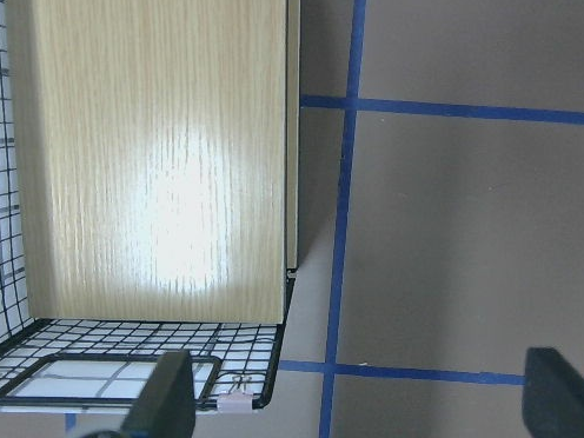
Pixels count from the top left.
Give the depth of the spot at pixel 249,385 relative to the camera.
[a] 9 in
[b] 22 in
[c] 14 in
[d] 6 in
[c]
How distant is the spot at pixel 445,319 from the spot at pixel 249,385?
[a] 2 in
[b] 8 in
[c] 3 in
[d] 5 in
[b]
What's the as-the-crow-flies distance from the spot at pixel 79,0 to the spot at pixel 309,232?
[a] 28 in
[b] 10 in
[c] 14 in
[d] 20 in
[b]
What's the distance to the spot at pixel 120,337 from the camera position?
[a] 4 in
[b] 35 in
[c] 8 in
[d] 17 in
[d]
Quick check: how far is the spot at pixel 425,411 from the spot at pixel 246,339?
[a] 8 in
[b] 12 in
[a]
From the camera's point of view, which is nearer: the spot at pixel 246,339 or the spot at pixel 425,411?
[a] the spot at pixel 246,339
[b] the spot at pixel 425,411
[a]
Depth to the spot at pixel 79,0, please.
[a] 16 in
[b] 26 in
[c] 10 in
[a]
